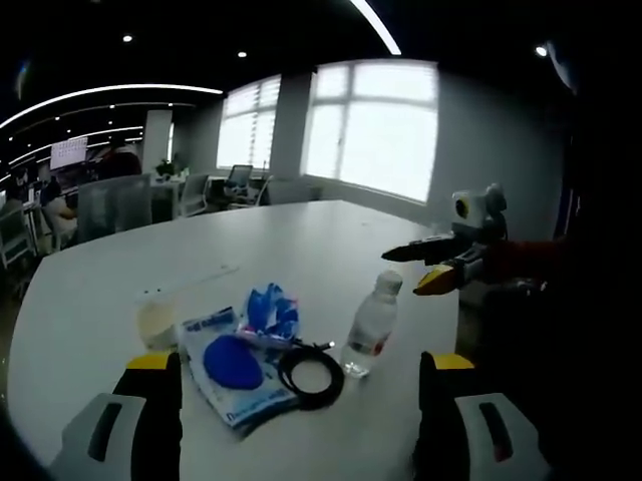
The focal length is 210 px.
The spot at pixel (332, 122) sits 8.2 feet from the camera.
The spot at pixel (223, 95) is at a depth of 11.8 feet.
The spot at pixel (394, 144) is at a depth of 6.8 feet.
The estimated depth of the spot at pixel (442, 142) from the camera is 5.6 feet.
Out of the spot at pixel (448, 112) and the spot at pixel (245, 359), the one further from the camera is the spot at pixel (448, 112).
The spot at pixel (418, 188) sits 6.7 feet from the camera.
